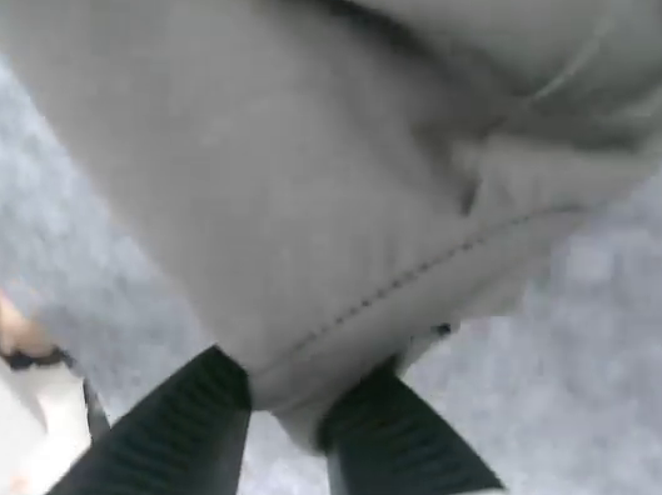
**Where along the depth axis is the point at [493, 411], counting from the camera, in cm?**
about 17.2 cm

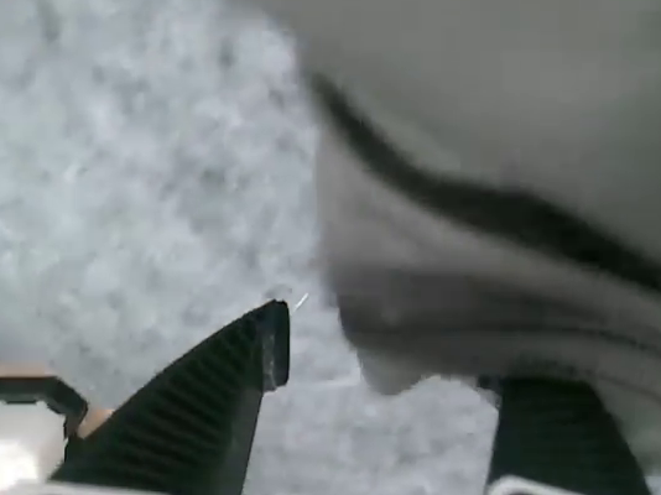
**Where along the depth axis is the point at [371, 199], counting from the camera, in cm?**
about 11.7 cm

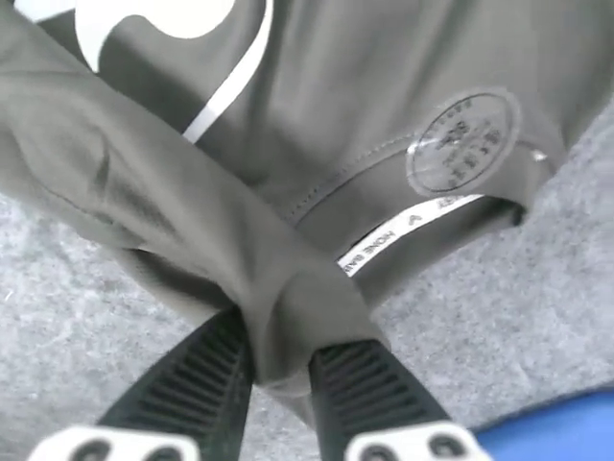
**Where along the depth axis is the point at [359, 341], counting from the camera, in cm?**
about 10.8 cm

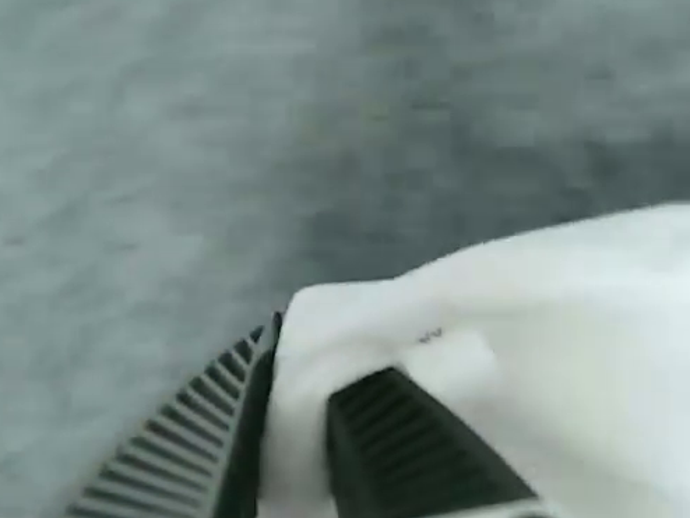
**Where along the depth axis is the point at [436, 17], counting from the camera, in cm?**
about 14.9 cm

